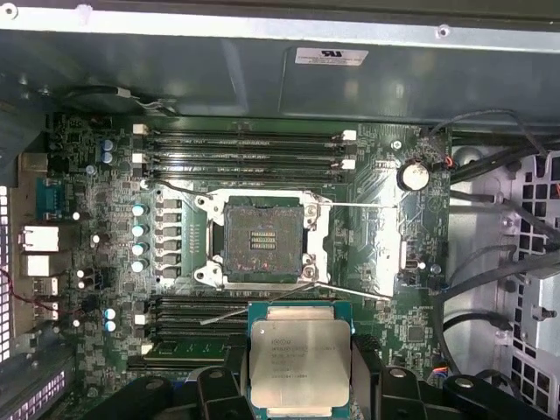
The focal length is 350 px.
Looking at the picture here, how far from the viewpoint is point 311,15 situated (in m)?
0.112

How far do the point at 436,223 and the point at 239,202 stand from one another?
0.154m

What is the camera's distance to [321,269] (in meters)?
0.261

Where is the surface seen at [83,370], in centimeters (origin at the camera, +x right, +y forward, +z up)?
(-15.2, 26.5, -12.1)

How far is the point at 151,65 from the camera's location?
166 millimetres

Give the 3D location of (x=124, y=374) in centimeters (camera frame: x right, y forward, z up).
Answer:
(-12.1, 26.6, -12.4)

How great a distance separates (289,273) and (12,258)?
18.7 cm

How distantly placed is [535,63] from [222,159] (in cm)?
19.2

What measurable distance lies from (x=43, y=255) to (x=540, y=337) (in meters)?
0.311

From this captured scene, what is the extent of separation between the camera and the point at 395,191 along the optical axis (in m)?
0.267

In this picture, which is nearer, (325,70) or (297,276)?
(325,70)

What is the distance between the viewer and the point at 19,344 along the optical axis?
0.232 metres

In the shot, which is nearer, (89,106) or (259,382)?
(259,382)

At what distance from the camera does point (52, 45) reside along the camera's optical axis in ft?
0.414

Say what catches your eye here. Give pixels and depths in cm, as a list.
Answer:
- socket (262, 237): 26.2 cm

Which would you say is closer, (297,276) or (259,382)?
(259,382)

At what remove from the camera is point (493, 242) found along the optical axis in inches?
11.27

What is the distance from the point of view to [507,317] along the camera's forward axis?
0.939 ft
